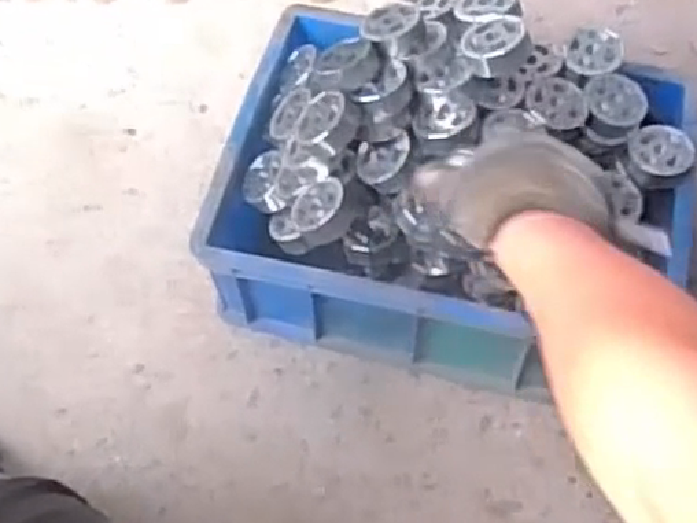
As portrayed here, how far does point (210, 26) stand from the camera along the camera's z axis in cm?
108.4

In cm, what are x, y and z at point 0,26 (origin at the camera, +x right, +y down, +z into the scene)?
(-42.0, -28.3, 107.6)

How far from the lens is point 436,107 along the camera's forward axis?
0.75 meters

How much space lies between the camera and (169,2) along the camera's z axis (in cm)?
109.4

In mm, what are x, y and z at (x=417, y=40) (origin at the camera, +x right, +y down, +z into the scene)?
(55, -181, 754)

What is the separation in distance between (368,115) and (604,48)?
225 millimetres

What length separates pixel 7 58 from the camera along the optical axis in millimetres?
1049

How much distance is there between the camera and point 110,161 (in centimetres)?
98.6

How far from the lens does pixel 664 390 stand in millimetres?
393

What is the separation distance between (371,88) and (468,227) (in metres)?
0.17

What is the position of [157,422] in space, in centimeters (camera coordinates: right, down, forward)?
(-17.7, 14.4, 86.4)

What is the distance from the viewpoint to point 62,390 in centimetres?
88.0

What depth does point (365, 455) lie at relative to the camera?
0.87 meters

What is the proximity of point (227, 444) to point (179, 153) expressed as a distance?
1.045 feet

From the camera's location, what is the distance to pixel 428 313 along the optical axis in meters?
0.77
